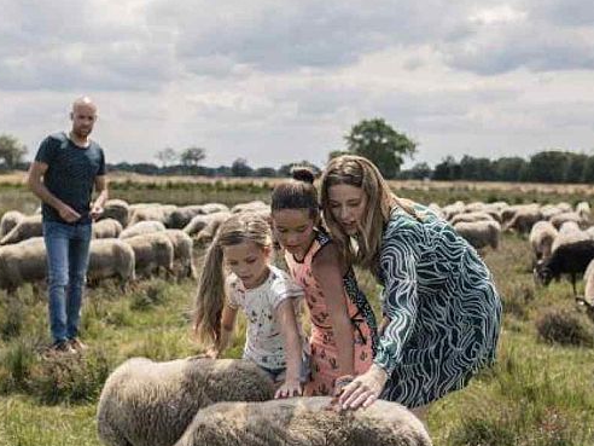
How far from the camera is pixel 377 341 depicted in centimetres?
394

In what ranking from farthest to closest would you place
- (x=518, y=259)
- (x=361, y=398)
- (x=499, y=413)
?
(x=518, y=259)
(x=499, y=413)
(x=361, y=398)

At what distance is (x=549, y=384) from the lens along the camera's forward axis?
6290mm

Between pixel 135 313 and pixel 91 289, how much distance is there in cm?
172

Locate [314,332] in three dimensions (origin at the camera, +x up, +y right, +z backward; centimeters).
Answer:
(-65, 10, -406)

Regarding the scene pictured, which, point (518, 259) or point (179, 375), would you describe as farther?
point (518, 259)

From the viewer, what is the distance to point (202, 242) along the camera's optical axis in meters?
18.0

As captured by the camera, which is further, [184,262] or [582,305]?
[184,262]

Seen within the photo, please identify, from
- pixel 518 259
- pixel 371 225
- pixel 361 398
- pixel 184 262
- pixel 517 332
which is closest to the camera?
pixel 361 398

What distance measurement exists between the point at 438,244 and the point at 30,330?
602 cm

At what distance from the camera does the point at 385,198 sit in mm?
3655

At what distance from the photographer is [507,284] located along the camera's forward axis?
1292cm

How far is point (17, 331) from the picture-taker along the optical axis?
8338 mm

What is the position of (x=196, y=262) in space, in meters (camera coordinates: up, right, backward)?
(-0.92, -2.34, -15.79)

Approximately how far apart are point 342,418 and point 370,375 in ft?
0.76

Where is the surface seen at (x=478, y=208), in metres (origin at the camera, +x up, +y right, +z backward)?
(0.59, 7.54, -29.33)

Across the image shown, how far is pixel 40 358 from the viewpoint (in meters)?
6.39

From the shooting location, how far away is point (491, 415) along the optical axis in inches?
210

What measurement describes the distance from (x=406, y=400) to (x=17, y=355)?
418 centimetres

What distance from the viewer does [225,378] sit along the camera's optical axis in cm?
384

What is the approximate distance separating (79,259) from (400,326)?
16.3 ft

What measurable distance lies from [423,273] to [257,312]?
950 millimetres

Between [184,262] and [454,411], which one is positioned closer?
[454,411]
